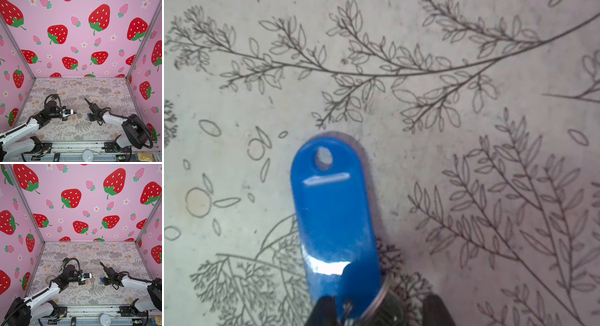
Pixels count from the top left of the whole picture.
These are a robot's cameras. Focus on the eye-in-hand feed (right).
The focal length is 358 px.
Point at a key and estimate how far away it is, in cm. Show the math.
Location: (334, 212)
Edges: (307, 278), (378, 257)
Size in pixels = sqrt((378 - 307)**2 + (278 - 257)**2) = 74 px
Actual size ~ 2.2 cm
Depth = focal length * actual size / size in pixels = 358 * 2.2 / 74 = 10.6 cm
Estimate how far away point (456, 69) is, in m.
0.098
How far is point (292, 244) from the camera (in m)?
0.108
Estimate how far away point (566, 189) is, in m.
0.094
